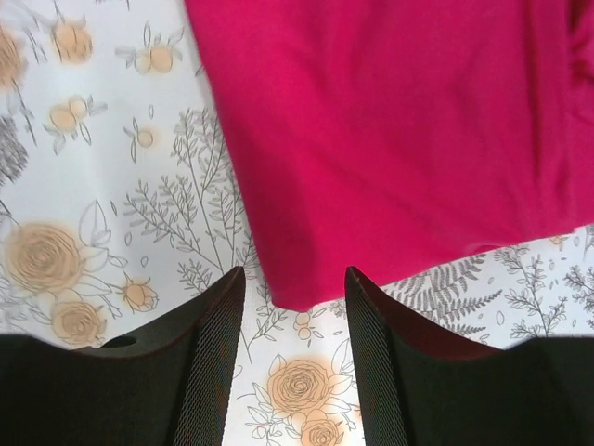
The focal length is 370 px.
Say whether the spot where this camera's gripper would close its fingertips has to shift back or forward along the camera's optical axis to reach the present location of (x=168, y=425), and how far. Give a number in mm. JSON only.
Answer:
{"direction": "back", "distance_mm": 83}

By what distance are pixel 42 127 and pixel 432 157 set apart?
0.214 m

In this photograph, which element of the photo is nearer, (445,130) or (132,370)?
(132,370)

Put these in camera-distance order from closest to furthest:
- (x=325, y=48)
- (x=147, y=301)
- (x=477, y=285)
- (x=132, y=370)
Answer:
(x=132, y=370) → (x=325, y=48) → (x=147, y=301) → (x=477, y=285)

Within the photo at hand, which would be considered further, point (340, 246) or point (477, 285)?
point (477, 285)

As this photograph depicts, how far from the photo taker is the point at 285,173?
0.201 m

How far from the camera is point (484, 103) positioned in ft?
0.671

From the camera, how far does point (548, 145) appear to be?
0.682 ft

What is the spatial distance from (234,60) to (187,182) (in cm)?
7.0

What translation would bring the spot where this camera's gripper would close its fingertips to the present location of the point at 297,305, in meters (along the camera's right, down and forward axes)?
(0.001, 0.027, 0.065)

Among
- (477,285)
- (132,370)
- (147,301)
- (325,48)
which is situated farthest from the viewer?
(477,285)

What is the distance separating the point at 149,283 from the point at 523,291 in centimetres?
24.6

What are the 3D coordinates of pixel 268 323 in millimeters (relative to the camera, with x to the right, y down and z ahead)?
(-18, 60, 227)

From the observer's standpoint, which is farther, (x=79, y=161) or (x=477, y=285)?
(x=477, y=285)

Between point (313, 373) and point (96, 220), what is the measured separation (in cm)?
16.1

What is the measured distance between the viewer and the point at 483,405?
0.044 meters

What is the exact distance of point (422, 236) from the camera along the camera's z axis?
212 millimetres

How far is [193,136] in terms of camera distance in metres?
0.201

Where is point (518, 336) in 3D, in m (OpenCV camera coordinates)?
(0.156, 0.077, 0.255)

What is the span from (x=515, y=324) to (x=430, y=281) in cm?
7.6

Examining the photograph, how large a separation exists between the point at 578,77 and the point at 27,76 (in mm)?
297

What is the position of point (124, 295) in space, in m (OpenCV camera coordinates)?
(-0.101, 0.039, 0.212)

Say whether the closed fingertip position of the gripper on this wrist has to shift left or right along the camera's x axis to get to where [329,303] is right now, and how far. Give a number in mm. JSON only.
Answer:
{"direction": "right", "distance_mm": 22}

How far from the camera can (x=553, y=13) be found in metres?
0.198

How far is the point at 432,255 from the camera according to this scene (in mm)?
216

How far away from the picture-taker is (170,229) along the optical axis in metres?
0.208

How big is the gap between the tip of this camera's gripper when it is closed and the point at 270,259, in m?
0.064
